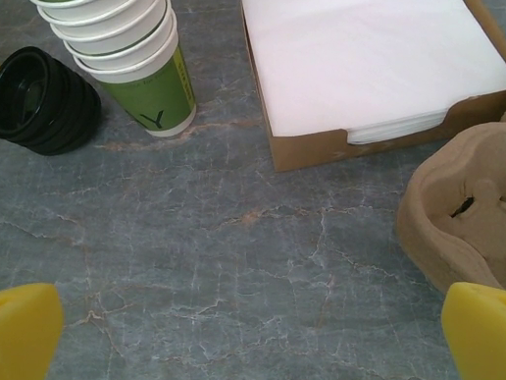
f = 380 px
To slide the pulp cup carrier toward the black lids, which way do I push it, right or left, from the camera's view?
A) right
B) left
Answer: B
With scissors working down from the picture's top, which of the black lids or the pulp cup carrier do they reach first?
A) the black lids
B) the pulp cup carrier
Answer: A
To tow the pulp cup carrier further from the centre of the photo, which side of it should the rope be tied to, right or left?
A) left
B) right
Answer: B
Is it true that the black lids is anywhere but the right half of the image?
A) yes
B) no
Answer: A
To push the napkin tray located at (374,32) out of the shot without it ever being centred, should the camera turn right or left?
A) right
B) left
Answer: B
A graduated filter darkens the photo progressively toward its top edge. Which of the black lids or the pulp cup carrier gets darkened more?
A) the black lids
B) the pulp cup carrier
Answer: A
